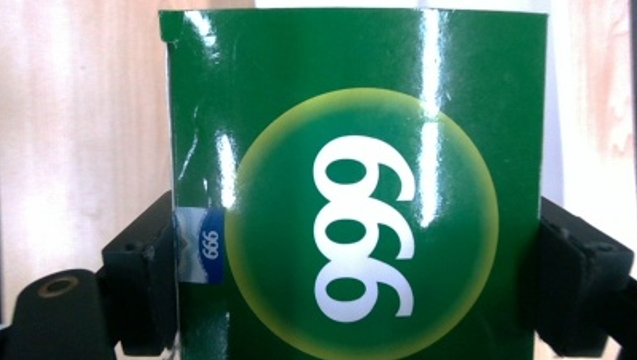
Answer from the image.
The picture puts the green box at column 355, row 188 at a depth of 7.2 cm.
The range from the camera to the spot at pixel column 382, row 196 is 7.2 cm.
The spot at pixel column 402, row 287 appears at a camera distance of 7.4 cm.
The green box at column 355, row 188 and the spot at pixel column 402, row 287 sit about 2.4 cm from each other.
The estimated depth of the spot at pixel column 403, row 209 from the camera is 7.2 cm.
The distance between the camera and the spot at pixel column 371, row 242 comes out to 7.3 cm.
The spot at pixel column 37, row 185 appears at a camera distance of 26.5 cm.
The spot at pixel column 453, row 233 has a depth from the camera of 7.3 cm.
